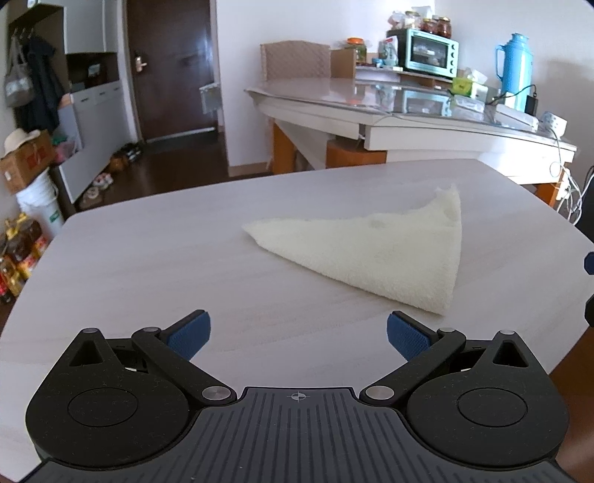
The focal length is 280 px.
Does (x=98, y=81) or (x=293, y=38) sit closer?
(x=293, y=38)

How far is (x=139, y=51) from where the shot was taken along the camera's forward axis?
2193 millimetres

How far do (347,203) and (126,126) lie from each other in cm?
319.0

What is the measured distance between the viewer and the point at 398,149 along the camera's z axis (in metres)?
0.423

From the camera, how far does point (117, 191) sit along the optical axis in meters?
1.881

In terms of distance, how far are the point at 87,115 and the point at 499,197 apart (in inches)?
103.79

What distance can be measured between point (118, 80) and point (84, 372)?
3465 millimetres

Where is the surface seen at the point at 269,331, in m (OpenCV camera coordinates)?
(-0.019, 0.060, 0.188)

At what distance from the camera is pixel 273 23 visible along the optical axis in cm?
132.8

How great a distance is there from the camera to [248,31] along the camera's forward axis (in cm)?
133.3

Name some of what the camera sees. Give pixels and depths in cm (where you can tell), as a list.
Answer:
- pale wood-grain table [149,268]: 24.1 cm
- cream towel [375,249]: 23.8 cm
- blue thermos [514,63]
- teal toaster oven [431,56]: 136.9 cm

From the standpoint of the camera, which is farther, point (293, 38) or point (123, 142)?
point (123, 142)

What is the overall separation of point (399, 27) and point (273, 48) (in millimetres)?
875

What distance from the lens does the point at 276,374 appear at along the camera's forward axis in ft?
0.525

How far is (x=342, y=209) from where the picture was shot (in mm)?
317

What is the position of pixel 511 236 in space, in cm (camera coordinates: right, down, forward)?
(26.8, -1.2, 27.2)

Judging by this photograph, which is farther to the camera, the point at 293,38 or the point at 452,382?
the point at 293,38

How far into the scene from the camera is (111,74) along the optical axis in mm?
2116
